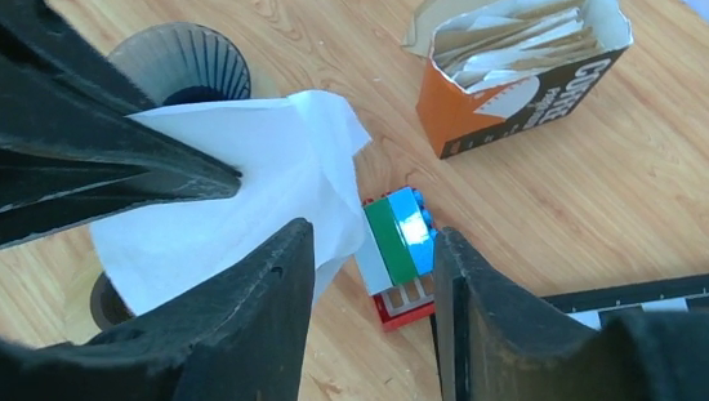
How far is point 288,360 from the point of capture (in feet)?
0.400

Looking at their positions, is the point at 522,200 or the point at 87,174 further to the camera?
the point at 522,200

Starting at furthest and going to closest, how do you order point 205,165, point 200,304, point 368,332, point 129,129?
point 368,332, point 205,165, point 129,129, point 200,304

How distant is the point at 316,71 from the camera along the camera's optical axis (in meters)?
0.508

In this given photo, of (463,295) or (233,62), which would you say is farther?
(233,62)

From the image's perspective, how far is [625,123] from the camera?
0.491 metres

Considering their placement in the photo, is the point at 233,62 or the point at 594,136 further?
the point at 594,136

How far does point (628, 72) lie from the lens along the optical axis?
50.4cm

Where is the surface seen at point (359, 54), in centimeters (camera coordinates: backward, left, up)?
(-51.2, -0.5, 13.7)

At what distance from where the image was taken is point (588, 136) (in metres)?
0.488

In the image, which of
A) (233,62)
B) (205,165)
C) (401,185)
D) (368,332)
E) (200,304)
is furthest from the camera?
(401,185)

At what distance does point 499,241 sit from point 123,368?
1.436 ft

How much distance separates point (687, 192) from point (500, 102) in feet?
0.702

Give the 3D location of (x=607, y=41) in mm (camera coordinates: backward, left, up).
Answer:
(-381, -183, 115)

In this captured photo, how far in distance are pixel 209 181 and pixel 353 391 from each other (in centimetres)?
30.6

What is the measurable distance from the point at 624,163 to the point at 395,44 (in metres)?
0.237

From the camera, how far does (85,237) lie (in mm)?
473

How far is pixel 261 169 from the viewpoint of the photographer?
17.8cm

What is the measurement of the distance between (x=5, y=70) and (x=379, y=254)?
316 mm

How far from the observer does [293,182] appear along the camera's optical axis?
0.575 feet

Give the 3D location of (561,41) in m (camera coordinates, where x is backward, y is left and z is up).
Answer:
(-0.381, -0.149, 0.114)

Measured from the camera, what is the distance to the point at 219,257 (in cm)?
19.2

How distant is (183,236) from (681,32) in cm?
53.0
